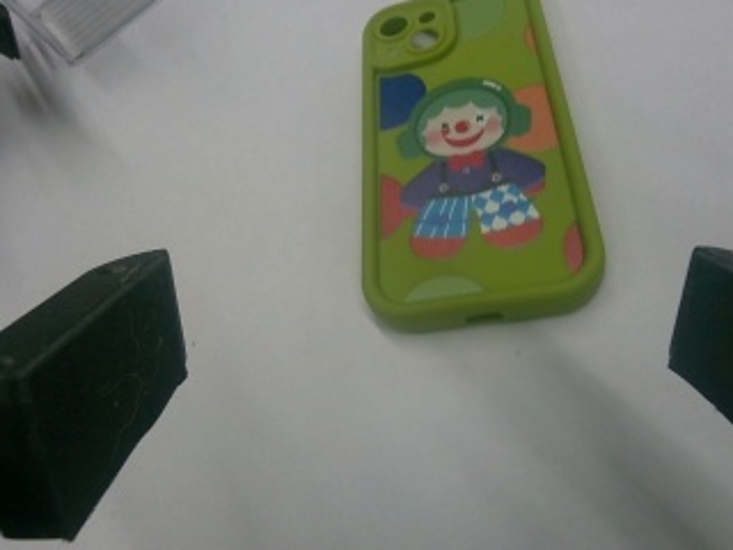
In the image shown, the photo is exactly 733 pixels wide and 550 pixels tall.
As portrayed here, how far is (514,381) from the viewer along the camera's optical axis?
145 millimetres

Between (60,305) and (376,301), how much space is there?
3.91 inches

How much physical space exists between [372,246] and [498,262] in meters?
0.042

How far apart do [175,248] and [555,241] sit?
154 millimetres

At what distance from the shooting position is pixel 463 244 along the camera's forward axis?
15.9 cm

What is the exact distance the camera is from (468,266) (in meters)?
0.154

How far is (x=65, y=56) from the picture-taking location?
0.315m

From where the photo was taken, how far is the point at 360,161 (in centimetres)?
20.2

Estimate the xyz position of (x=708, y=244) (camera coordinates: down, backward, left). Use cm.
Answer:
(-0.9, -14.3, -10.2)

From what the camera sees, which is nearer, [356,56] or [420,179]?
[420,179]

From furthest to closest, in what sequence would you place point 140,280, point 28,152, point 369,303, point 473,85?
point 28,152
point 473,85
point 369,303
point 140,280

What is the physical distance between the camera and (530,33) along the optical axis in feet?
0.628

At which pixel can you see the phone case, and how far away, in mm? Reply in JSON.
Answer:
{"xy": [479, 173], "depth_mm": 169}

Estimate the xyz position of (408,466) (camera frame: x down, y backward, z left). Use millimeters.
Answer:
(56, -144, -12)

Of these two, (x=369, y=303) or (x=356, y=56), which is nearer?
(x=369, y=303)

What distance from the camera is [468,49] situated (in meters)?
0.198

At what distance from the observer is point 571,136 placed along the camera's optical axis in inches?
6.47

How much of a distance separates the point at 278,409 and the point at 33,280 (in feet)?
0.494
